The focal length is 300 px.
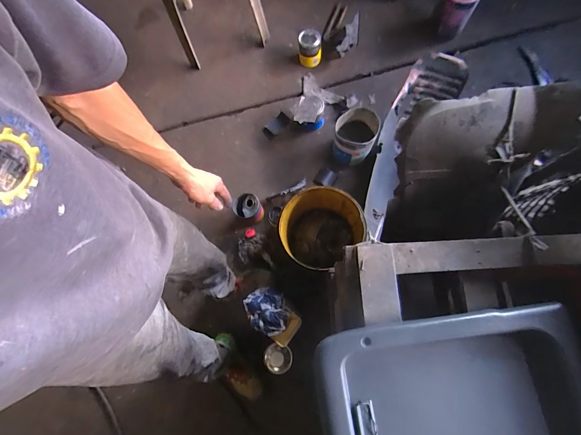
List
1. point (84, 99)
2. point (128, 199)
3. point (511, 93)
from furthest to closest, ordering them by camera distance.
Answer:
point (511, 93) > point (128, 199) > point (84, 99)

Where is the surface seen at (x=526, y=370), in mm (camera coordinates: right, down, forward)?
(374, 242, 469)

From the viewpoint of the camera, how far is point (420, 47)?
4.352 feet

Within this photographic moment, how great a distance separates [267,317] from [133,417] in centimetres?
74.3

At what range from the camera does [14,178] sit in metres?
0.185

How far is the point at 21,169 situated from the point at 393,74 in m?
1.403

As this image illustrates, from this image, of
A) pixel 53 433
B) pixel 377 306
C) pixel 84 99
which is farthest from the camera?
pixel 53 433

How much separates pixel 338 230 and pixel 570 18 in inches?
52.68

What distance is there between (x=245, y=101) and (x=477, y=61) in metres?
1.087

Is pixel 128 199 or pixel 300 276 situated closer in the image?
pixel 128 199

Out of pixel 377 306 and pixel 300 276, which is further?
pixel 300 276

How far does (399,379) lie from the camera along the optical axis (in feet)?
1.618

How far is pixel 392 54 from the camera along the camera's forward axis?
135.7 centimetres

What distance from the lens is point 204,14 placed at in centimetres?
146.6

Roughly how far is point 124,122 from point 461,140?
620 millimetres

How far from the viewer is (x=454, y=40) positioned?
1.297m

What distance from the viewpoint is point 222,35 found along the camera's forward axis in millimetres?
1442

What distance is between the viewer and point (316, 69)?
56.81 inches

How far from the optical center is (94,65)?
0.896ft

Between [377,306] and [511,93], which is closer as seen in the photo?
[377,306]

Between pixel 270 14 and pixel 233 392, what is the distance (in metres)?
1.754

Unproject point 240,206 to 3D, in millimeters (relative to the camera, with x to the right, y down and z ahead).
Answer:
(-195, -44, 1156)

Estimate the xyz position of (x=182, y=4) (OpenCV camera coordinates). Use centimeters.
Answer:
(-53.7, -105.7, 146.7)
